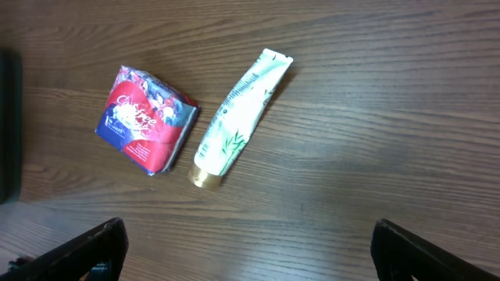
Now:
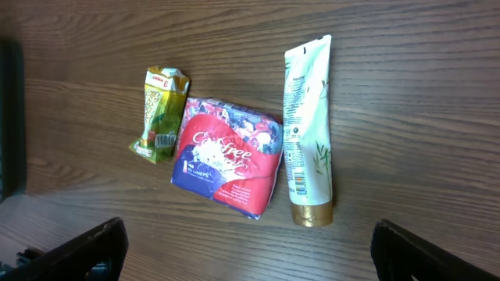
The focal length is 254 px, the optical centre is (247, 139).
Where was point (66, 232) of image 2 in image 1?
[60, 237]
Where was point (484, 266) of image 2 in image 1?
[461, 246]
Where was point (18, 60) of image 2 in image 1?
[17, 69]
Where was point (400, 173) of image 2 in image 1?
[383, 164]
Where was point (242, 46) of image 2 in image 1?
[236, 52]
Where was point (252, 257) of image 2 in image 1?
[248, 252]
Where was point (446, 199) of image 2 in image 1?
[425, 186]
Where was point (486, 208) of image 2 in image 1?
[459, 192]
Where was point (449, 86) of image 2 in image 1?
[421, 83]
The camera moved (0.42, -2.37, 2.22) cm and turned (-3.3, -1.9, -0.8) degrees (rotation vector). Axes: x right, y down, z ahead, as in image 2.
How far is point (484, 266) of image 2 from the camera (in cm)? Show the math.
Match in image 1: (461, 246)
Lens distortion: small
Corrected for the turn = (461, 246) rotated by (3.3, 1.9, 0.8) degrees = (469, 235)
Parallax in y = 235 - 266 = -31 px
Pixels from centre = 235 - 139 = 96 px
Depth = (focal length * move down - pixels from centre * move ahead) / parallax = (254 * (-2.37) - 96 * 2.22) / (-31) = (-601.98 - 213.12) / (-31) = -815.1 / (-31) = 26.3 cm
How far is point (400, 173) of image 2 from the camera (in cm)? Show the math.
Match in image 1: (383, 164)
Lens distortion: small
Corrected for the turn = (383, 164) rotated by (3.3, 1.9, 0.8) degrees = (393, 152)
Parallax in y = 152 - 173 = -21 px
Pixels from centre = 152 - 139 = 13 px
Depth = (focal length * move down - pixels from centre * move ahead) / parallax = (254 * (-2.37) - 13 * 2.22) / (-21) = (-601.98 - 28.86) / (-21) = -630.84 / (-21) = 30.0 cm
